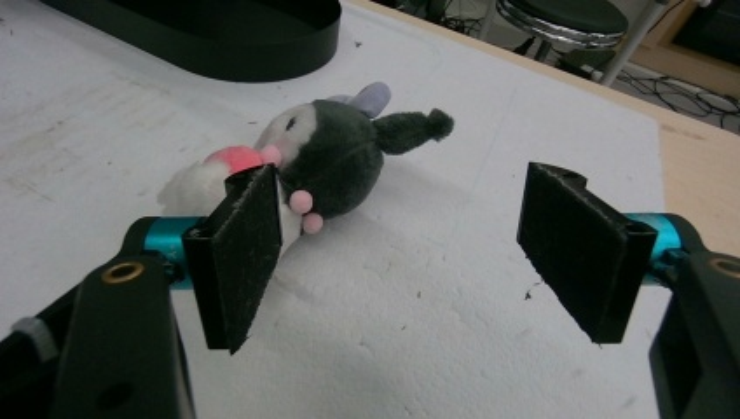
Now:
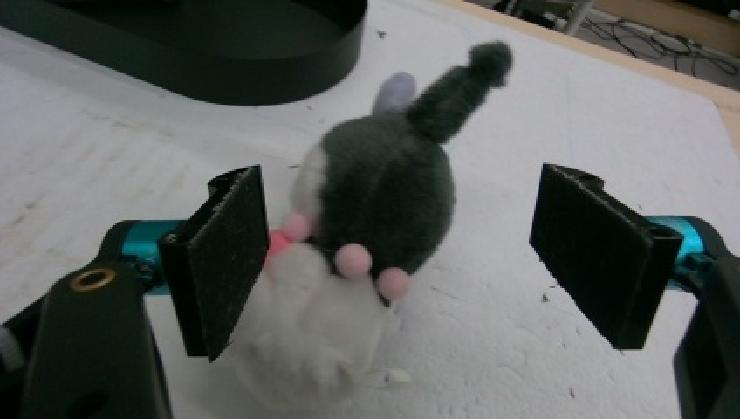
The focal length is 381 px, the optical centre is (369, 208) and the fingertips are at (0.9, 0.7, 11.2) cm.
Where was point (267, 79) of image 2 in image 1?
[246, 61]
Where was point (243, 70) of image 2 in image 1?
[227, 52]
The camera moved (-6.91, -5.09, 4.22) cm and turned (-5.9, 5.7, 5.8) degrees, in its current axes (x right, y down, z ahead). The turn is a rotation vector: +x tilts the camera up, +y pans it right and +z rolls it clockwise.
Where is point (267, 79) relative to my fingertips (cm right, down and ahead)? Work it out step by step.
In image 1: (246, 61)
Lens distortion: small
Corrected for the turn = (246, 61) rotated by (5.9, -5.7, -5.8) degrees = (178, 23)
Disparity in x = 178 - 267 = -89 px
Pixels from centre = 178 - 369 = -191 px
Depth = (focal length * move right - pixels from centre * move ahead) / disparity = (381 * (-6.91) - (-191) * 4.22) / (-89) = (-2632.71 - (-806.02)) / (-89) = -1826.69 / (-89) = 20.5 cm
Right of the camera = (x - centre x) * depth / focal length = (267 - 369) * 20.5 / 381 = -5.5 cm
Down from the camera = (y - centre y) * depth / focal length = (79 - 208) * 20.5 / 381 = -6.9 cm
From the fingertips = (right, down, depth) - fingertips = (-5.5, -6.9, 20.5) - (0.9, 0.7, 11.2) = (-6.4, -7.6, 9.3) cm
Between the fingers? no
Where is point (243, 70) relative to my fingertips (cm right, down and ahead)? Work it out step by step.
In image 1: (227, 52)
Lens distortion: small
Corrected for the turn = (227, 52) rotated by (5.9, -5.7, -5.8) degrees = (155, 14)
Disparity in x = 155 - 243 = -88 px
Pixels from centre = 155 - 369 = -214 px
Depth = (focal length * move right - pixels from centre * move ahead) / disparity = (381 * (-6.91) - (-214) * 4.22) / (-88) = (-2632.71 - (-903.08)) / (-88) = -1729.63 / (-88) = 19.7 cm
Right of the camera = (x - centre x) * depth / focal length = (243 - 369) * 19.7 / 381 = -6.5 cm
Down from the camera = (y - centre y) * depth / focal length = (70 - 208) * 19.7 / 381 = -7.1 cm
From the fingertips = (right, down, depth) - fingertips = (-6.5, -7.1, 19.7) - (0.9, 0.7, 11.2) = (-7.4, -7.8, 8.5) cm
Between the fingers? no
